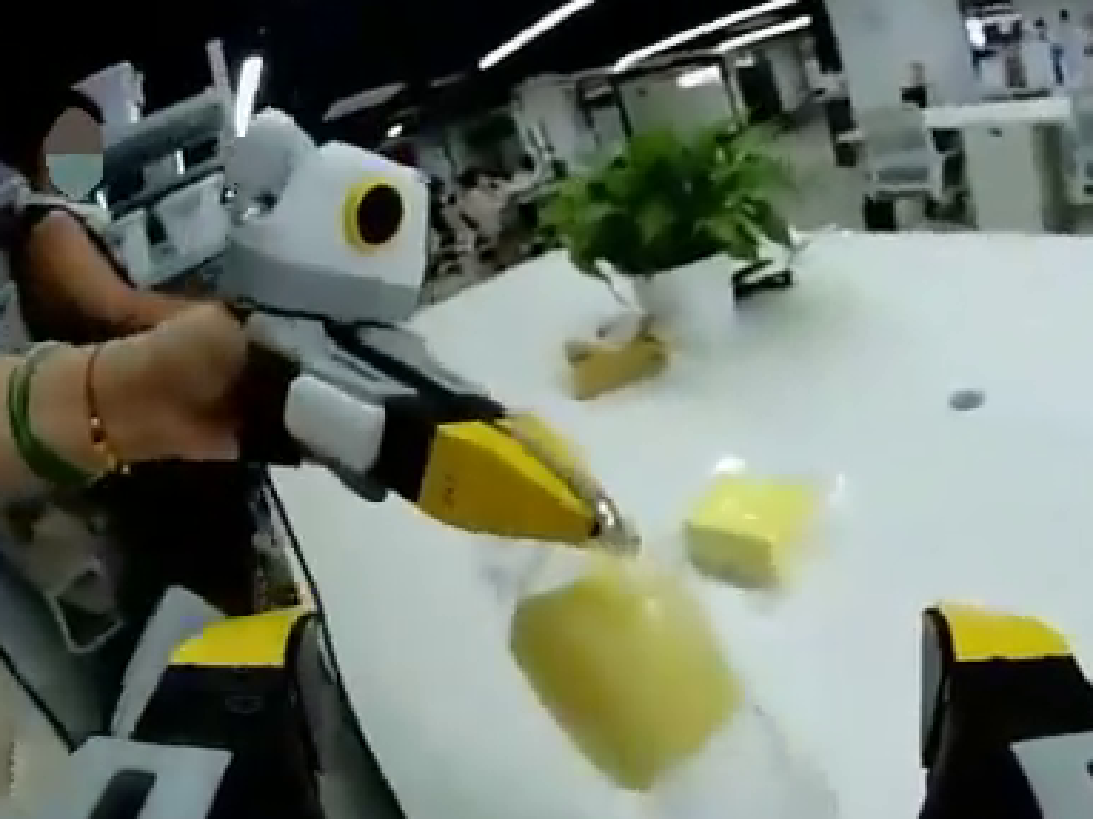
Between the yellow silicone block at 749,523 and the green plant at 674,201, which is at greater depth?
the green plant

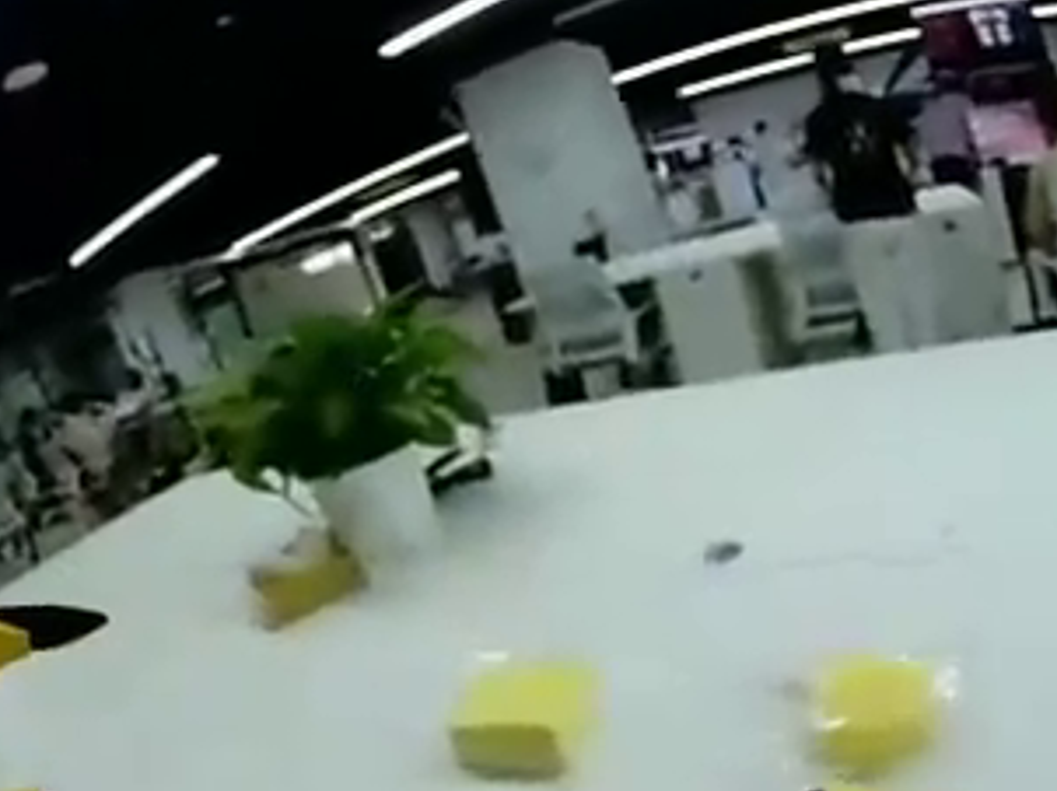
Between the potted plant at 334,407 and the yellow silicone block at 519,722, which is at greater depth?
the potted plant

